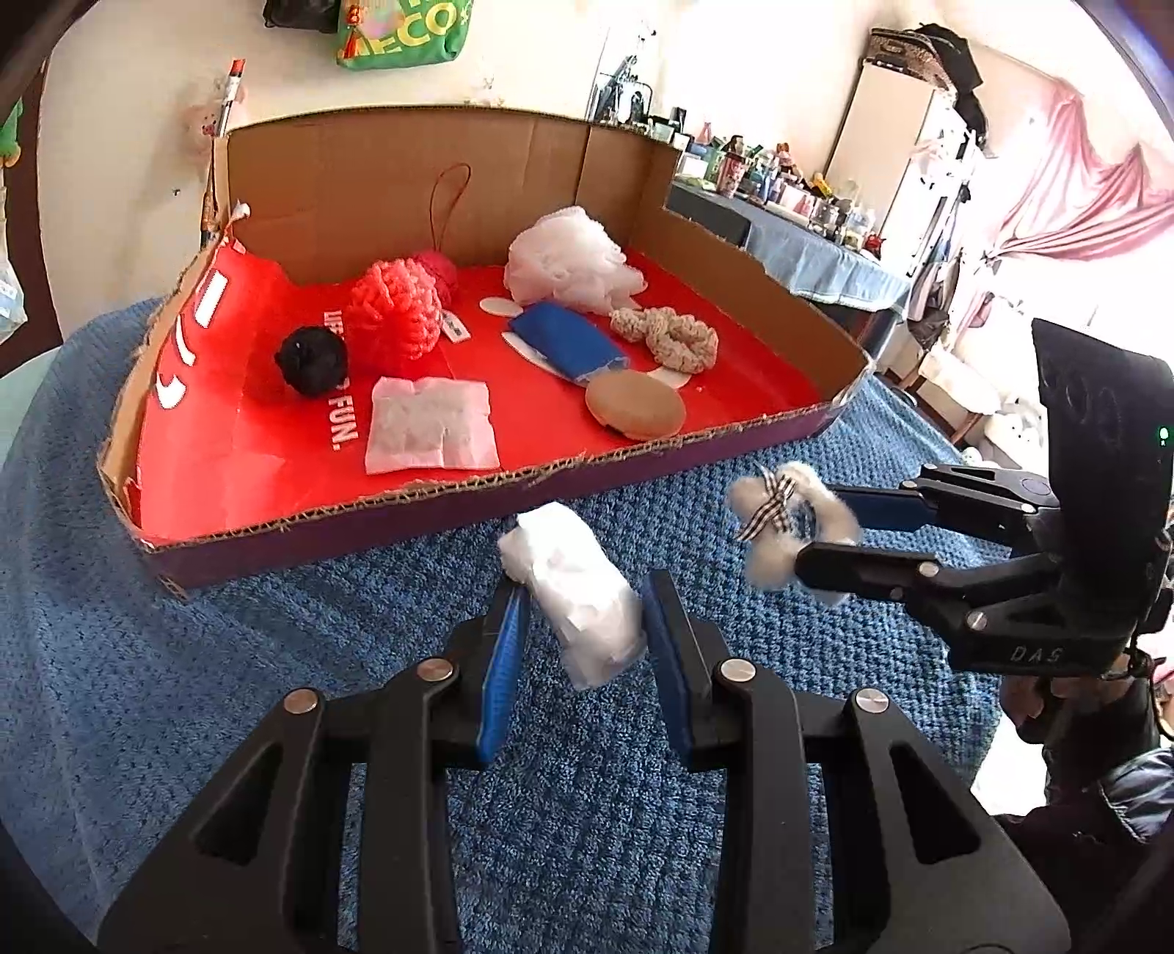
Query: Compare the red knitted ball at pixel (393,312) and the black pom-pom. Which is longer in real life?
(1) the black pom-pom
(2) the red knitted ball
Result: 2
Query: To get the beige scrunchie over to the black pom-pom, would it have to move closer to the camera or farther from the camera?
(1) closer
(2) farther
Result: 1
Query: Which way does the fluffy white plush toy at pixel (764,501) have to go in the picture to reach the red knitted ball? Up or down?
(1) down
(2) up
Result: 2
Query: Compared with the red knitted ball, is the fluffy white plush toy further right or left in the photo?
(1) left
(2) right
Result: 2
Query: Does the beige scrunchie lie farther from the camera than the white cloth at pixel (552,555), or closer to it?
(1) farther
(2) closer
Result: 1
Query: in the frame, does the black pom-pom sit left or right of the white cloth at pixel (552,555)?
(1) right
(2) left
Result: 2
